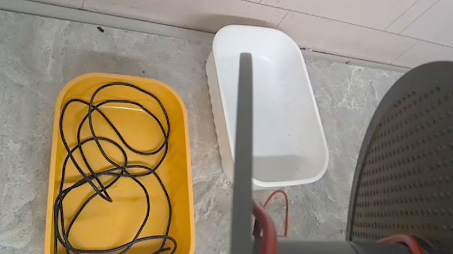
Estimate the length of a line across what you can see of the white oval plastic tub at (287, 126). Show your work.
Actual size ≈ 24.2 cm
Edges: (253, 27), (279, 186)
Size in the image = √((279 − 253)² + (186 − 27)²) = 161 px
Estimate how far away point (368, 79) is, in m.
0.832
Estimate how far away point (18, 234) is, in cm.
47.5
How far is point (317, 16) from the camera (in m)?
0.745
